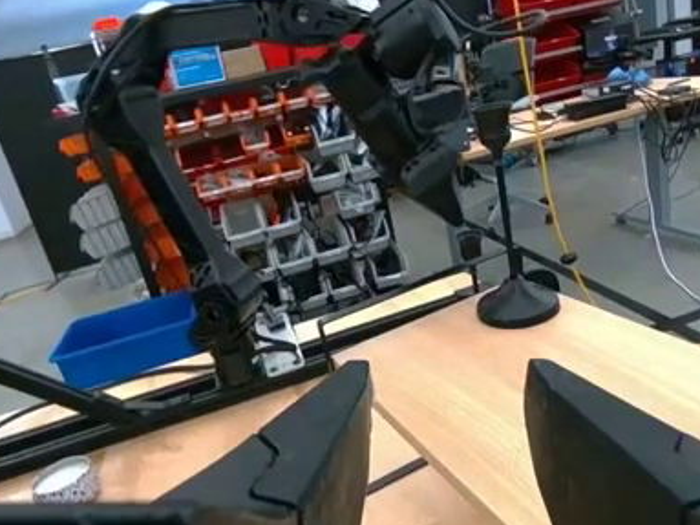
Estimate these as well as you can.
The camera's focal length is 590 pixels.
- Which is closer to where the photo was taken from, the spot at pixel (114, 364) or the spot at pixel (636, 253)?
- The spot at pixel (114, 364).
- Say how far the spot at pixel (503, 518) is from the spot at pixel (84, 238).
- 280 centimetres.
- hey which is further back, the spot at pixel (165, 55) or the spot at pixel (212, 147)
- The spot at pixel (212, 147).
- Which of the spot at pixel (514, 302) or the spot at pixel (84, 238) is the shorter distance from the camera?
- The spot at pixel (514, 302).
